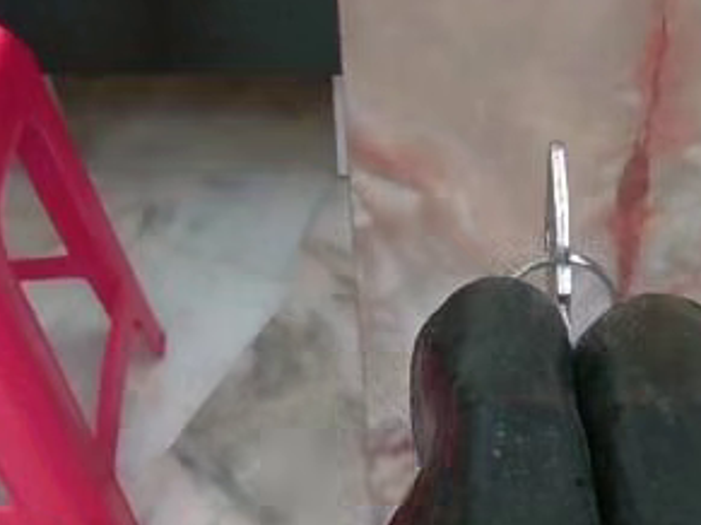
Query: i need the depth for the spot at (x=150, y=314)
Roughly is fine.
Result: 109 cm
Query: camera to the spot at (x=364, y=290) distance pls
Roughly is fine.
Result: 49 cm
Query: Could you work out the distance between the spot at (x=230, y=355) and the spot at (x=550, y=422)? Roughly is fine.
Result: 104 cm
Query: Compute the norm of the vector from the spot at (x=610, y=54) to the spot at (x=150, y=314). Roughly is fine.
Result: 77 cm
